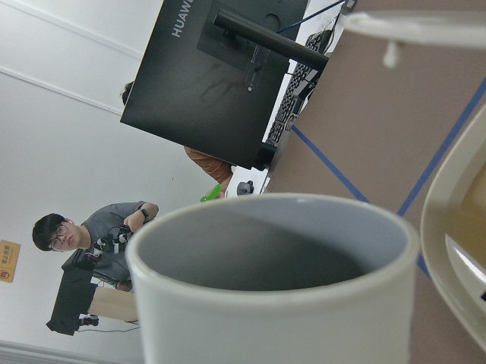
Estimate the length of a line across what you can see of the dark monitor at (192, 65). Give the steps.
True size: about 31.8 cm
Opposite edges: (144, 54), (280, 85)
Apparent size = sqrt((280 - 144)^2 + (85 - 54)^2) = 139 px
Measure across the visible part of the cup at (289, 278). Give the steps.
True size: about 8.0 cm
Opposite edges: (132, 278), (414, 278)
Apparent size = 414 - 132 = 282 px
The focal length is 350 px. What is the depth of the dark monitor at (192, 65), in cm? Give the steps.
Distance = focal length * true size / apparent size = 350 * 31.8 / 139 = 80.1 cm
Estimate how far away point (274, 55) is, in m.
0.841
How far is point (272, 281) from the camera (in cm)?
14.3
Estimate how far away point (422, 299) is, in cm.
33.0
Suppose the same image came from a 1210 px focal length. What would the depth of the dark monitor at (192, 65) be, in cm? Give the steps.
Distance = focal length * true size / apparent size = 1210 * 31.8 / 139 = 276.8 cm
